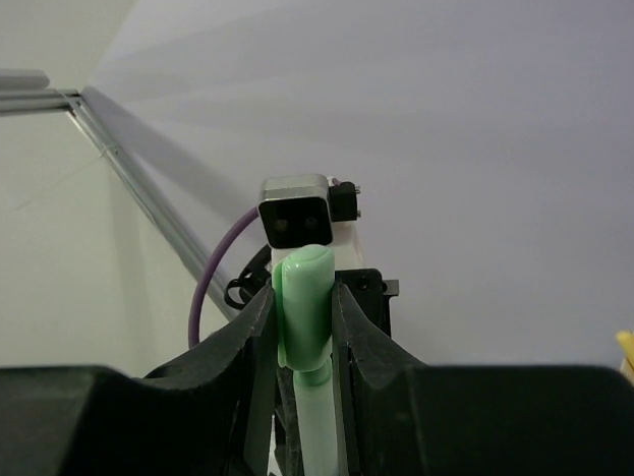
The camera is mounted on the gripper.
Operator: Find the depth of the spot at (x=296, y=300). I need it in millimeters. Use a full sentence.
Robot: The camera sees the spot at (x=296, y=300) at a depth of 131 mm.
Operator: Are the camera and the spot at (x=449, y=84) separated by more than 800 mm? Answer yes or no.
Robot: no
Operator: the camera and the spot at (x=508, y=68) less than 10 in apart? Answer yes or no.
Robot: no
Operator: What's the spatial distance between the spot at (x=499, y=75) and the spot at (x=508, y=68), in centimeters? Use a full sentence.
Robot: The estimated distance from the spot at (x=508, y=68) to the spot at (x=499, y=75) is 1.2 cm.
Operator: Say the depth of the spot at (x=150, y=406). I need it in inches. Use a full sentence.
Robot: In this image, the depth of the spot at (x=150, y=406) is roughly 1.7 in.
